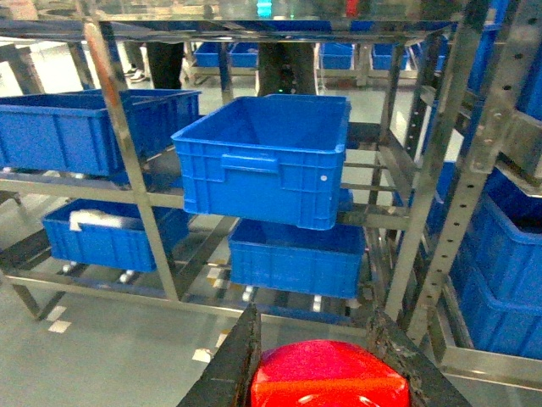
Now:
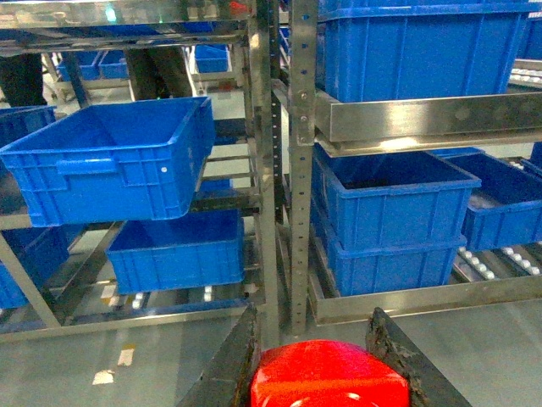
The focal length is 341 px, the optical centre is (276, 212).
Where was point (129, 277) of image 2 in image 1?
[244, 269]
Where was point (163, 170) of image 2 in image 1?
[323, 178]
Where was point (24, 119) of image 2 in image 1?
[176, 102]
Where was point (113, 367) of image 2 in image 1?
[211, 348]
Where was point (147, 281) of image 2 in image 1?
[259, 277]
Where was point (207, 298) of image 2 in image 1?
[315, 308]
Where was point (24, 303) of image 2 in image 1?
[151, 270]
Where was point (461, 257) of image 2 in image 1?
out of view
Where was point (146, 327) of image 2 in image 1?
hidden
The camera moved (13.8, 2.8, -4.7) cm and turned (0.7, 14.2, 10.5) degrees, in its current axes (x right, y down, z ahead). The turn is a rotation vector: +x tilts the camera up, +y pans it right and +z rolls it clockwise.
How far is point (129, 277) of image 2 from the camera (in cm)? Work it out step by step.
In image 1: (244, 269)
Lens distortion: small
Corrected for the turn = (244, 269) rotated by (-0.7, -14.2, -10.5) degrees = (167, 290)
Parallax in x = 167 - 129 = 38 px
Pixels from centre = 167 - 276 = -109 px
Depth = (focal length * move right - pixels from centre * move ahead) / parallax = (341 * 13.8 - (-109) * (-4.7)) / 38 = (4705.8 - 512.3) / 38 = 4193.5 / 38 = 110.4 cm
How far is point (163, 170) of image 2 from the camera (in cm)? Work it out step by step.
In image 1: (323, 178)
Lens distortion: small
Corrected for the turn = (323, 178) rotated by (-0.7, -14.2, -10.5) degrees = (232, 182)
Parallax in x = 232 - 163 = 69 px
Pixels from centre = 232 - 276 = -44 px
Depth = (focal length * move right - pixels from centre * move ahead) / parallax = (341 * 13.8 - (-44) * (-4.7)) / 69 = (4705.8 - 206.8) / 69 = 4499 / 69 = 65.2 cm
